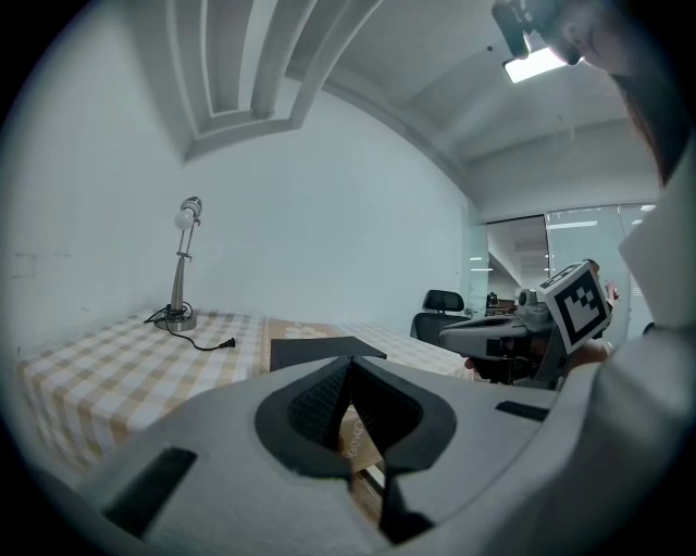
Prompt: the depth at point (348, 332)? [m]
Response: 0.759

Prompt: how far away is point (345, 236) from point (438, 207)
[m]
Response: 1.147

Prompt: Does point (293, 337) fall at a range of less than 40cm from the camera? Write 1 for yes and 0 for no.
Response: 0

